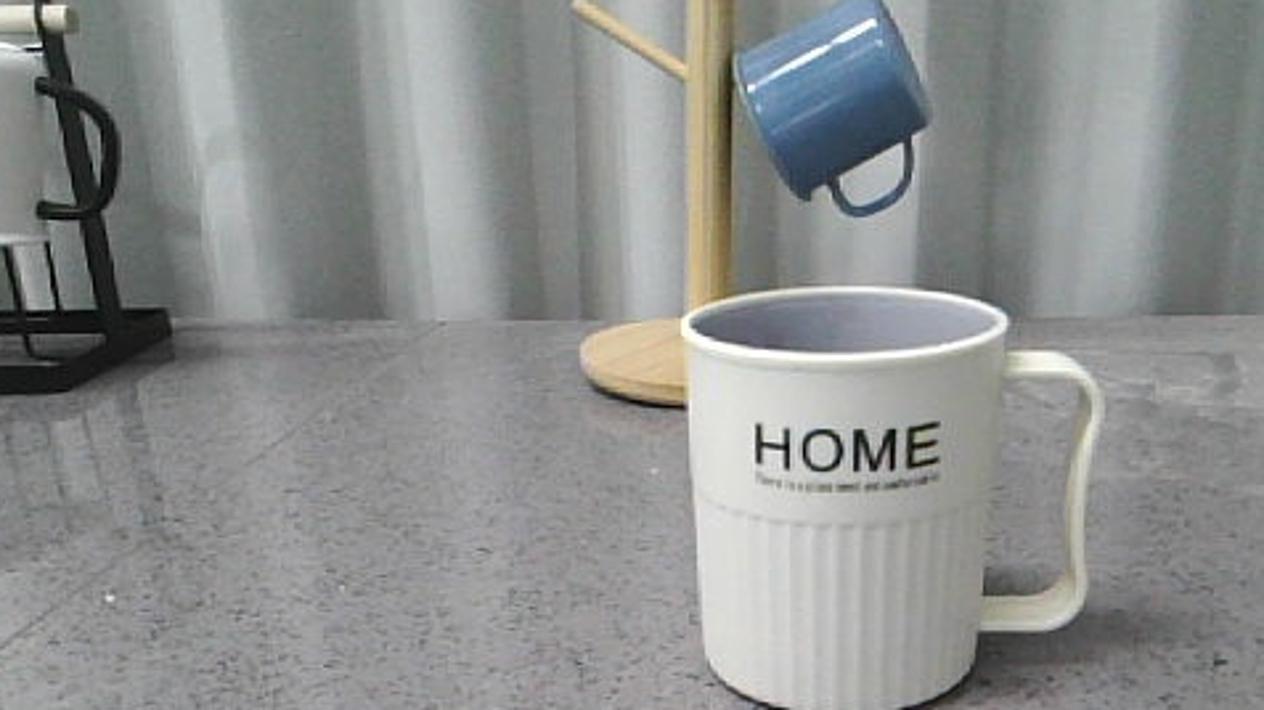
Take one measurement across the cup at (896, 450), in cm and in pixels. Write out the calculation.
True size ≈ 11.6 cm
Edge pixels: (886, 289), (912, 704)
Apparent size = sqrt((912 - 886)^2 + (704 - 289)^2) = 416 px
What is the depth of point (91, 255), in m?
0.68
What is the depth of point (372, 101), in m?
0.77
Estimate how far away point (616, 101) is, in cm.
74.0
